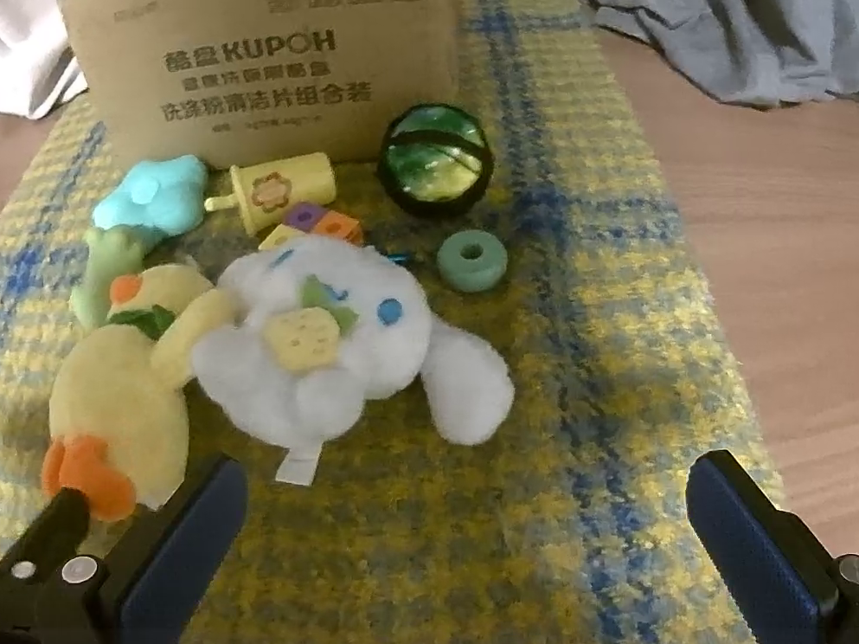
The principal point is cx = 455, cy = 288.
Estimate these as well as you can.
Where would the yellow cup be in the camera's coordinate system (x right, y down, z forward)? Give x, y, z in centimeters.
(-9.8, -6.0, 26.9)
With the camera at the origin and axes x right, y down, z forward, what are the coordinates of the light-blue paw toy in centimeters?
(-18.4, -6.2, 27.5)
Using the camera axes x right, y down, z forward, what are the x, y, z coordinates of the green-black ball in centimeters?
(-1.5, -6.9, 25.2)
